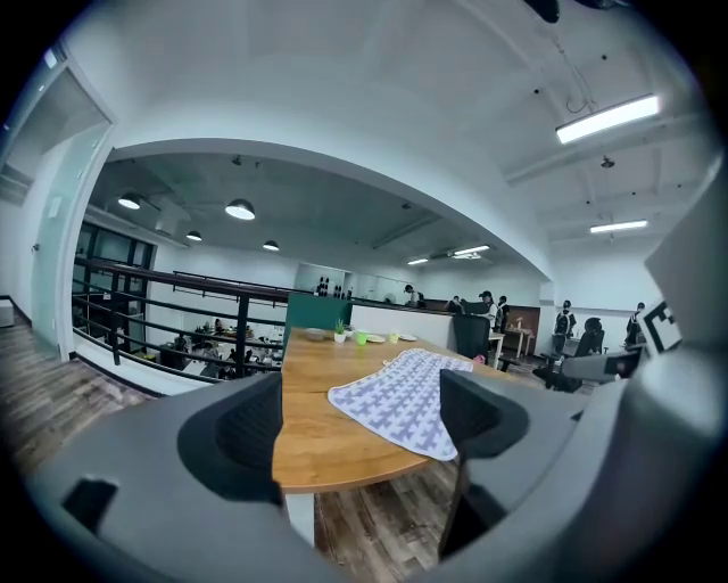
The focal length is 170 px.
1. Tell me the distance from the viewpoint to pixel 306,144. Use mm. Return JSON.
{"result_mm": 1153}
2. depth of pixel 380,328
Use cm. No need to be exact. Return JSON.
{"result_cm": 134}
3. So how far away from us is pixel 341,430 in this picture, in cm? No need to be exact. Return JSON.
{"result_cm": 30}
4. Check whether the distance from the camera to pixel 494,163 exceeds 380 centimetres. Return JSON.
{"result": false}
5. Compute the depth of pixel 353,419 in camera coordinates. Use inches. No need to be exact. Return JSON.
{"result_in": 14}
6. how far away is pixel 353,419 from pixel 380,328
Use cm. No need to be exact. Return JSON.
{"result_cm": 101}
